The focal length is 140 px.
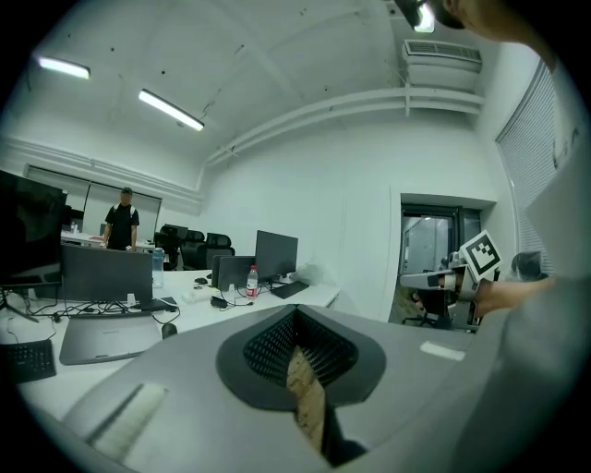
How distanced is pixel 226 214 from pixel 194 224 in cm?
134.8

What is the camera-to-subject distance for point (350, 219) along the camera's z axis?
1.442 metres

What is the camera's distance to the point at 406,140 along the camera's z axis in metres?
1.191

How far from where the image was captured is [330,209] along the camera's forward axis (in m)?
1.576

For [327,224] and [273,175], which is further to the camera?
[273,175]

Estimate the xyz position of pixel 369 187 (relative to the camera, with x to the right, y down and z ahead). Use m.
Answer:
(0.818, -0.544, 1.375)

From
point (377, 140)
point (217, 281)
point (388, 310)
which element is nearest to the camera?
point (217, 281)

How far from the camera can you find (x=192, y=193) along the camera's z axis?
2.762 meters

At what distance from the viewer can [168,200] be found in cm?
251.9

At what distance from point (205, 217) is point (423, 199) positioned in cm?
402.5

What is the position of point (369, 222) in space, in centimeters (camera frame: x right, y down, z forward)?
(77.1, -14.9, 133.5)

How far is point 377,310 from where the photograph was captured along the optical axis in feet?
3.811

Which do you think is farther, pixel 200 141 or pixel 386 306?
pixel 200 141

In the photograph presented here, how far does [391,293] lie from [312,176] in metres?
1.630

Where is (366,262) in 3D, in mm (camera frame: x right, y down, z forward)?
(713, 265, 1300)

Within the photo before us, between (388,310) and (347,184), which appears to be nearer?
(388,310)

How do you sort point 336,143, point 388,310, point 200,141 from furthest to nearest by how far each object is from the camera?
1. point 200,141
2. point 336,143
3. point 388,310

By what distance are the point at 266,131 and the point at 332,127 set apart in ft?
3.498

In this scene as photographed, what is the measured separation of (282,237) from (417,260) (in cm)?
147.9

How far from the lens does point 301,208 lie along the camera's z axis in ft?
5.824

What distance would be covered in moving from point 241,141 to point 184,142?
1691mm

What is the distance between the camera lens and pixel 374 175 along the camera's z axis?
4.461 ft

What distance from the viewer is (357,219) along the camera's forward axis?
1402 millimetres
